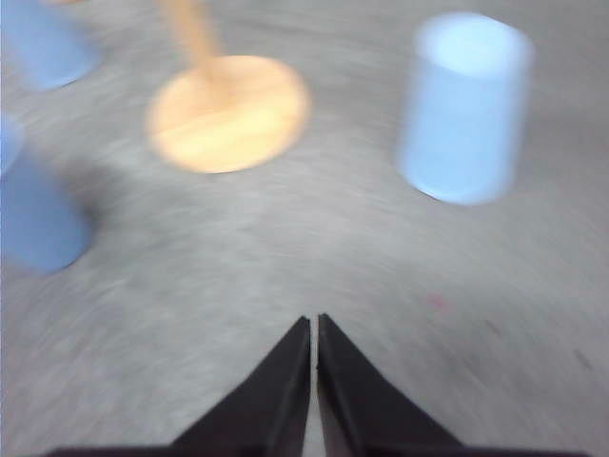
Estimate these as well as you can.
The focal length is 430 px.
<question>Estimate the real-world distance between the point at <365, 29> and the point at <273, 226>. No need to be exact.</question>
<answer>26cm</answer>
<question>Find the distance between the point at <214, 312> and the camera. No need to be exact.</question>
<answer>31cm</answer>
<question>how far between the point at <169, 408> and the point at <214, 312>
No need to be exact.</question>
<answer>7cm</answer>
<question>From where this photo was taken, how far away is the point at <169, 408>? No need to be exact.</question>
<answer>28cm</answer>
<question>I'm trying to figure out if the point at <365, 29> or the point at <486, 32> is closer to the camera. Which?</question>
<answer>The point at <486, 32></answer>
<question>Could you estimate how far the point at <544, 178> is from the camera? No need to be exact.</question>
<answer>34cm</answer>
